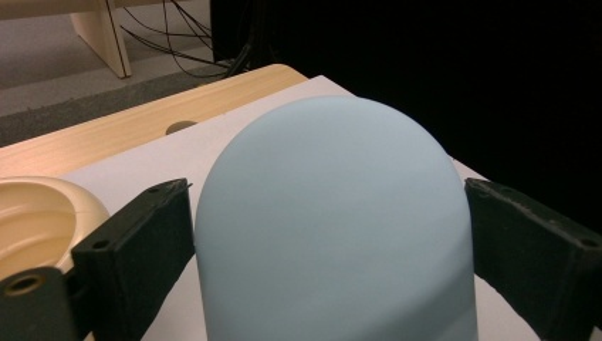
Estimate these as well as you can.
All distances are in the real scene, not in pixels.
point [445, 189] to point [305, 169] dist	3.8 centimeters
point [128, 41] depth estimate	185.3 centimeters
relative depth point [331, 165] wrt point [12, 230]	-12.0 centimeters
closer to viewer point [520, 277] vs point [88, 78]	point [520, 277]
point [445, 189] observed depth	8.3 centimeters
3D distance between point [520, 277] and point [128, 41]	224.1 centimeters
